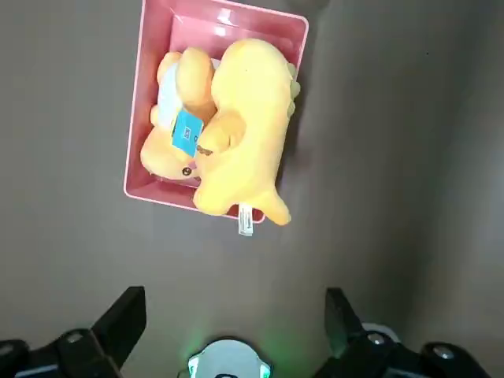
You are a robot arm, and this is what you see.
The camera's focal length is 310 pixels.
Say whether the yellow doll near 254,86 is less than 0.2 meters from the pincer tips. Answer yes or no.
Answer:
No
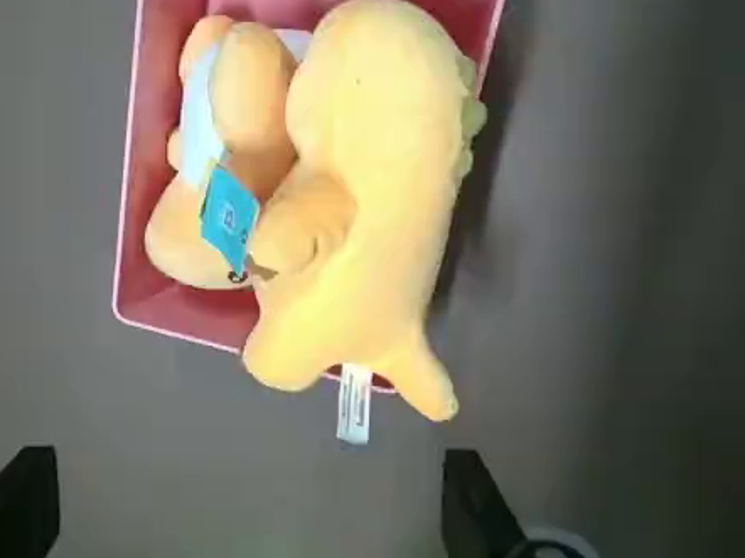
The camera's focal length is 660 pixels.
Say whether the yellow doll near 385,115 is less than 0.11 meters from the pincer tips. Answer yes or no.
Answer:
No
